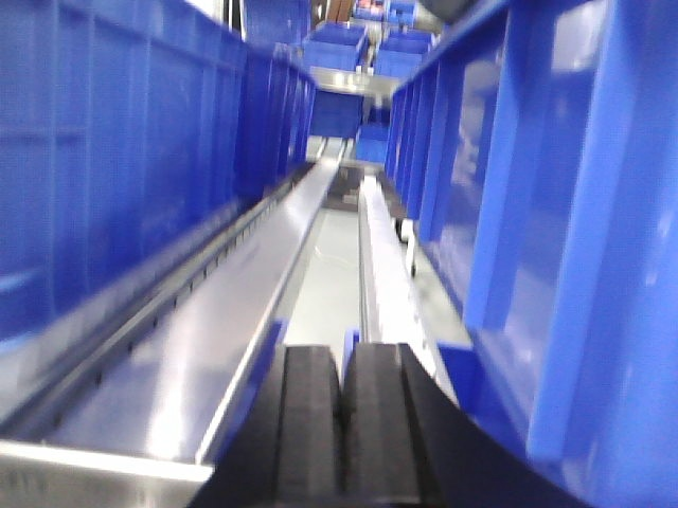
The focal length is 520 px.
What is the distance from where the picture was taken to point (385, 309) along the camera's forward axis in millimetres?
338

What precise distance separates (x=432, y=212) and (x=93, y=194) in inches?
10.32

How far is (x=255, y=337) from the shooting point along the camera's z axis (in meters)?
0.256

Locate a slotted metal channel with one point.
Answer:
(213, 329)

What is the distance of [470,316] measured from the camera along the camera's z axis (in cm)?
26.6

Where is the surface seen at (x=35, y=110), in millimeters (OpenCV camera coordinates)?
(-123, -51, 214)

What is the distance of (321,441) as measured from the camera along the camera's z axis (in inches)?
3.06

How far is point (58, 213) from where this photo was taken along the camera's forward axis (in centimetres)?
23.9

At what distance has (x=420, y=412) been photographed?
0.083m

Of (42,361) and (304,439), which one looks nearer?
(304,439)

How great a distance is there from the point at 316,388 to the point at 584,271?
0.110 meters

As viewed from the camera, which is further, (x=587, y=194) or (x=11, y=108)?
(x=11, y=108)

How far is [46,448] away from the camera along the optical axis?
18.5 centimetres

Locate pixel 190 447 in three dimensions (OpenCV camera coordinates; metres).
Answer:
(-0.051, 0.073, 0.182)

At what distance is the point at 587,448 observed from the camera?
170mm

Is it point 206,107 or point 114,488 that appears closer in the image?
point 114,488

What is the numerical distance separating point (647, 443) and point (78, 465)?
0.180 metres

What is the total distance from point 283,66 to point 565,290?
1.876 ft
